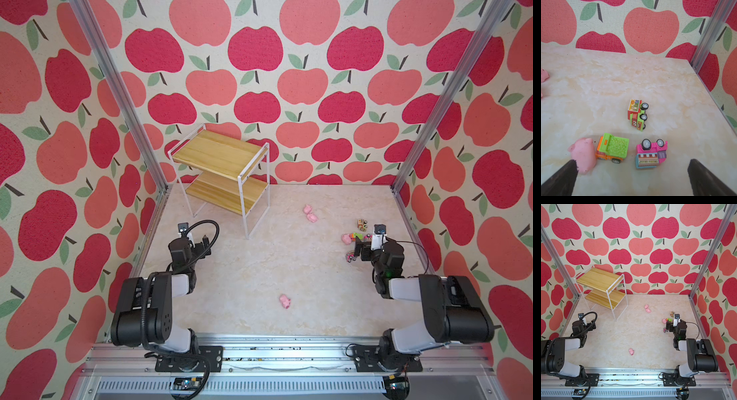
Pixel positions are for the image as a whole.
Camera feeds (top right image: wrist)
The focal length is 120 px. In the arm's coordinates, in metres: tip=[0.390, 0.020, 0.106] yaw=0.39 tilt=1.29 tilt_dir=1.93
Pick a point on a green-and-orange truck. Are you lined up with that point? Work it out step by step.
Green-and-orange truck: at (612, 149)
Spot straight below the gripper: (624, 191)
Error right in the picture: about -0.019 m
Error up in the picture: about 0.039 m
Picture right, in the arm's axes = (cos(yaw), sin(yaw)) = (cos(0.39), sin(0.39)) = (0.925, 0.380)
Picture up, in the arm's axes = (-sin(yaw), cos(yaw)) = (-0.380, 0.925)
Move = error right * picture right + error up * picture up = -0.019 * (0.925, 0.380) + 0.039 * (-0.380, 0.925) = (-0.032, 0.029) m
Goal = tip + move = (0.390, 0.020) + (-0.032, 0.029) = (0.358, 0.049) m
Length of the move = sqrt((-0.032)^2 + 0.029^2) = 0.043 m
Lined up (within 0.02 m)? 0.043 >= 0.02, so no
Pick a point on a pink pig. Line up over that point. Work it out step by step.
Pink pig: at (584, 155)
Spot straight below the gripper: (624, 191)
Error right in the picture: about -0.055 m
Error up in the picture: about 0.031 m
Picture right, in the arm's axes = (cos(yaw), sin(yaw)) = (cos(0.39), sin(0.39)) = (0.925, 0.380)
Picture up, in the arm's axes = (-sin(yaw), cos(yaw)) = (-0.380, 0.925)
Move = error right * picture right + error up * picture up = -0.055 * (0.925, 0.380) + 0.031 * (-0.380, 0.925) = (-0.063, 0.008) m
Goal = tip + move = (0.390, 0.020) + (-0.063, 0.008) = (0.327, 0.028) m
Length of the move = sqrt((-0.063)^2 + 0.008^2) = 0.064 m
Already lined up (within 0.02 m)? 0.064 >= 0.02, so no
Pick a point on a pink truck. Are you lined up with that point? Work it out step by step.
Pink truck: at (651, 155)
Spot straight below the gripper: (624, 191)
Error right in the picture: about 0.034 m
Error up in the picture: about 0.033 m
Picture right, in the arm's axes = (cos(yaw), sin(yaw)) = (cos(0.39), sin(0.39)) = (0.925, 0.380)
Picture up, in the arm's axes = (-sin(yaw), cos(yaw)) = (-0.380, 0.925)
Move = error right * picture right + error up * picture up = 0.034 * (0.925, 0.380) + 0.033 * (-0.380, 0.925) = (0.019, 0.043) m
Goal = tip + move = (0.390, 0.020) + (0.019, 0.043) = (0.409, 0.063) m
Length of the move = sqrt(0.019^2 + 0.043^2) = 0.047 m
Lined up (within 0.02 m)? 0.047 >= 0.02, so no
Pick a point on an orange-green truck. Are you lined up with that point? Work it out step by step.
Orange-green truck: at (637, 113)
Spot straight below the gripper: (624, 191)
Error right in the picture: about 0.017 m
Error up in the picture: about 0.100 m
Picture right, in the arm's axes = (cos(yaw), sin(yaw)) = (cos(0.39), sin(0.39)) = (0.925, 0.380)
Picture up, in the arm's axes = (-sin(yaw), cos(yaw)) = (-0.380, 0.925)
Move = error right * picture right + error up * picture up = 0.017 * (0.925, 0.380) + 0.100 * (-0.380, 0.925) = (-0.022, 0.099) m
Goal = tip + move = (0.390, 0.020) + (-0.022, 0.099) = (0.368, 0.119) m
Length of the move = sqrt((-0.022)^2 + 0.099^2) = 0.101 m
Lined up (within 0.02 m)? 0.101 >= 0.02, so no
